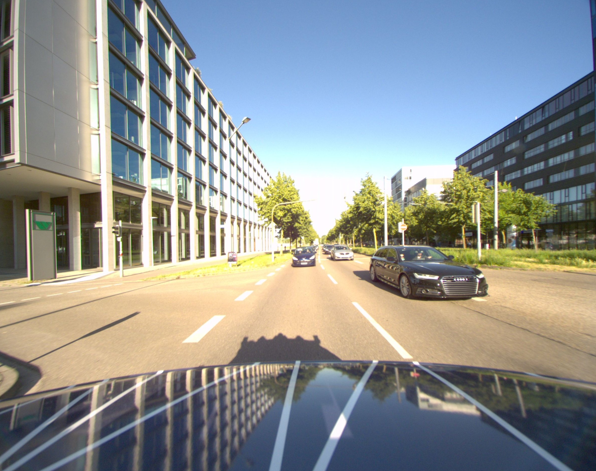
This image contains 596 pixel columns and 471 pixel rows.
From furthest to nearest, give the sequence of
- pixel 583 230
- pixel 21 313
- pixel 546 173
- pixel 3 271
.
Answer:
pixel 546 173
pixel 583 230
pixel 3 271
pixel 21 313

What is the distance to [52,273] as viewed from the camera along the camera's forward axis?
1379 centimetres

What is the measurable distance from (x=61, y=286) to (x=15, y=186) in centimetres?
1307

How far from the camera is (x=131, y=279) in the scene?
45.6 ft

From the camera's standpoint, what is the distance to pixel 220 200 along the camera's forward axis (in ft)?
121

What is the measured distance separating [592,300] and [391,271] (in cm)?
512

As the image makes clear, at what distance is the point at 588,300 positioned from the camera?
238 inches

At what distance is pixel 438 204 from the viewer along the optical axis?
123ft

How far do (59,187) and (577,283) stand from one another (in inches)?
1220

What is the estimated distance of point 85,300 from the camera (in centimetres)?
792

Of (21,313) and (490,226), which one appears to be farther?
(490,226)

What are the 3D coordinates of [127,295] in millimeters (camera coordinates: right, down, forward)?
(-6542, 2301, 8693)

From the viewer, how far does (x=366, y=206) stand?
2813 centimetres

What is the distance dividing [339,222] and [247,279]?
167 ft

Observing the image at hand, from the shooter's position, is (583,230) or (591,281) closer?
(591,281)

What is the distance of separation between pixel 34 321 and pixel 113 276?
1154 cm

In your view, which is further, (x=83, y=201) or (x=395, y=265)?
(x=83, y=201)

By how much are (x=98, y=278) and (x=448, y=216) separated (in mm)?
37308

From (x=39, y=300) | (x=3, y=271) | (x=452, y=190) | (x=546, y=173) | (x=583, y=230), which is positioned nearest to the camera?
(x=39, y=300)

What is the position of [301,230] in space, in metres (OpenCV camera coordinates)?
(0.90, -1.00, 50.23)

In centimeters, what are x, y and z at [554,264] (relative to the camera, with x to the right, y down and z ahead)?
(1401, 160, 1240)

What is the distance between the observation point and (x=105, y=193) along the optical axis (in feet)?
57.0

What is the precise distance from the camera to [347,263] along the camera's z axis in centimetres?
1955
